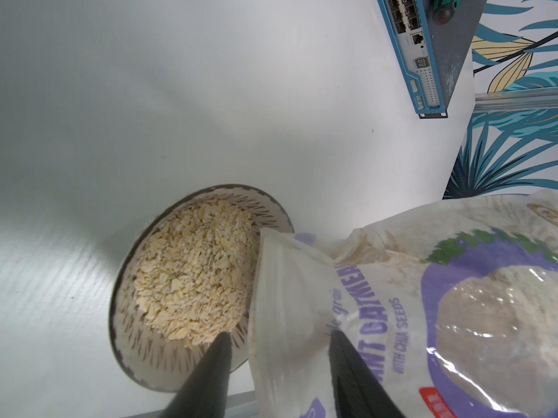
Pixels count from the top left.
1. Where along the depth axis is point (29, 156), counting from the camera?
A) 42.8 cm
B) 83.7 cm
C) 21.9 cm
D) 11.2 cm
D
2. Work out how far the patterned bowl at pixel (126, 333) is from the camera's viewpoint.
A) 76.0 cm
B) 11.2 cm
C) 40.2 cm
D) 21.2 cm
B
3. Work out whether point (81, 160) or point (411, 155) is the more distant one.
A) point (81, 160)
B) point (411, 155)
B
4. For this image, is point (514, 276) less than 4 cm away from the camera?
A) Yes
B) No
B
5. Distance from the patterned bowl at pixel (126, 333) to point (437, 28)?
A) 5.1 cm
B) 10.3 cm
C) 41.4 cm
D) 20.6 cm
C
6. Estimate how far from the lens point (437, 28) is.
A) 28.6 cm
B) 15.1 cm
A
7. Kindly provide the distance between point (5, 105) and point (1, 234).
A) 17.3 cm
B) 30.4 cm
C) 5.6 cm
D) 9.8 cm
C
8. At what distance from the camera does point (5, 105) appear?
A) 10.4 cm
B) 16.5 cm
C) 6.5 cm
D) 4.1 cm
A
